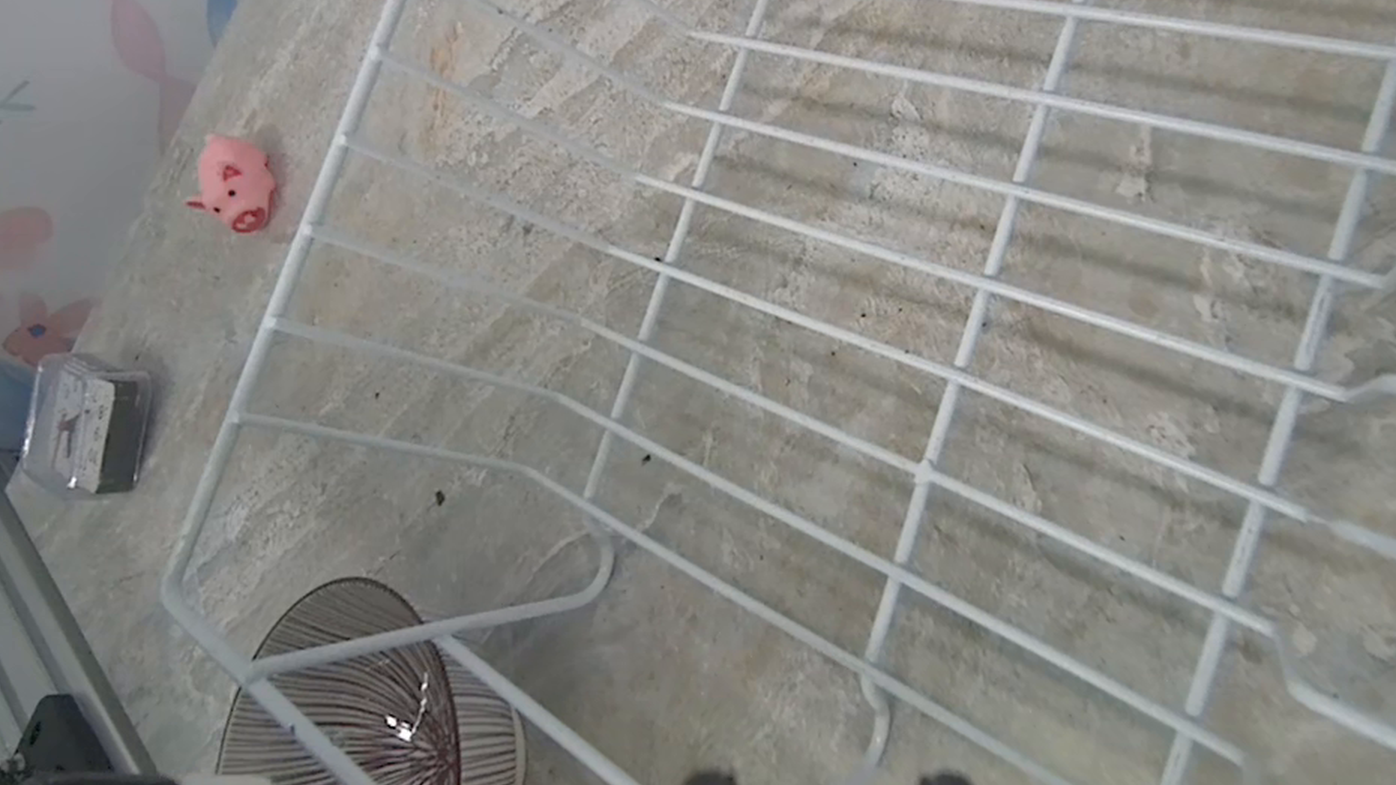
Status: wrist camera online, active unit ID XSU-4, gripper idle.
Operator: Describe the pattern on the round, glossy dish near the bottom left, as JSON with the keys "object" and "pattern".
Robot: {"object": "round glossy dish", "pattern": "thin dark lines radiating from the centre"}
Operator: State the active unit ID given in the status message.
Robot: The active unit ID is XSU-4.
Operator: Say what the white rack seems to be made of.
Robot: It seems to be made of metal wire with a white coating.
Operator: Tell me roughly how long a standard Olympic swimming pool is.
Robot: 50 metres
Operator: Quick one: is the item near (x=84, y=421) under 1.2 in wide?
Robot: Nope
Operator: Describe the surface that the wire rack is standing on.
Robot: It is a mottled grey-beige surface with a rough, stone-like look.
